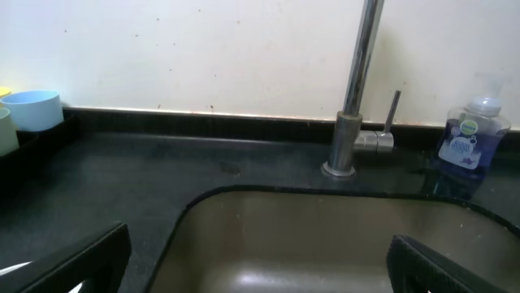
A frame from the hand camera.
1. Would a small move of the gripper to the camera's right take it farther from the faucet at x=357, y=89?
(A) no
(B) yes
A
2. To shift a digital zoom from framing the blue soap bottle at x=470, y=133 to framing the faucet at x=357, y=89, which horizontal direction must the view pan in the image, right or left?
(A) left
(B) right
A
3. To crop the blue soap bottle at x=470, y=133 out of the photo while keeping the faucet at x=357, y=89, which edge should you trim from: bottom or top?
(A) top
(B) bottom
B
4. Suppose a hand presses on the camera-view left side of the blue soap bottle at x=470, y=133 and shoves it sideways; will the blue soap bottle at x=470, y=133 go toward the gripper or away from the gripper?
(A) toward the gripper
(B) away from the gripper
B
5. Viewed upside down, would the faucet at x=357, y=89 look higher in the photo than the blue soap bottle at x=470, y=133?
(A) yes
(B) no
B
